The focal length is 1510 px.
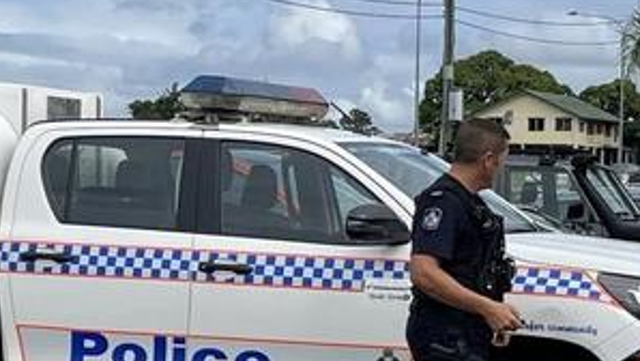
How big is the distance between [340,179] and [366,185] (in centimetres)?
14

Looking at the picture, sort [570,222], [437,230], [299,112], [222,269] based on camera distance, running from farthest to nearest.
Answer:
[570,222], [299,112], [222,269], [437,230]

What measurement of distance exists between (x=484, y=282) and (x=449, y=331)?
0.82 feet

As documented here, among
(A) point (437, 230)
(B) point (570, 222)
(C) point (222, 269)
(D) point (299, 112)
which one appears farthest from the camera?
(B) point (570, 222)

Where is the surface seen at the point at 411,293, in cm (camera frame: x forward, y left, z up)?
(682, -41, -50)

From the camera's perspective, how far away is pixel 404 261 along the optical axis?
7007 mm

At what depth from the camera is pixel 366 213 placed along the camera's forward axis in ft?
22.6

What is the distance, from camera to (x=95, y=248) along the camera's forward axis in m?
7.40

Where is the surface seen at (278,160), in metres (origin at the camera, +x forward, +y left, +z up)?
(7.46, 0.21, 0.10)

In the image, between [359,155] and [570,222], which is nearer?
[359,155]

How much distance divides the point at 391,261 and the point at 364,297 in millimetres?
215

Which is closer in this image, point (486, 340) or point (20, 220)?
point (486, 340)

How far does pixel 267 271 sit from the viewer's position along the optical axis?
718 centimetres

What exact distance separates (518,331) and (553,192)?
622 cm

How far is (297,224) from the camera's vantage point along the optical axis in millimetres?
7286

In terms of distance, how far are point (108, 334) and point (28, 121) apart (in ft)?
4.58

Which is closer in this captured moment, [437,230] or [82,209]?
[437,230]

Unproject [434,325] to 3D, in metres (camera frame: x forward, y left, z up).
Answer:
(6.17, -0.46, -0.58)

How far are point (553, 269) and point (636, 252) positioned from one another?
51cm

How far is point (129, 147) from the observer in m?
7.62

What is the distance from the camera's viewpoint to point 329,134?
304 inches

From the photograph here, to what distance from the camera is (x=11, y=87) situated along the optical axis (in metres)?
8.09

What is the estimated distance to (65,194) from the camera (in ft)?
24.9
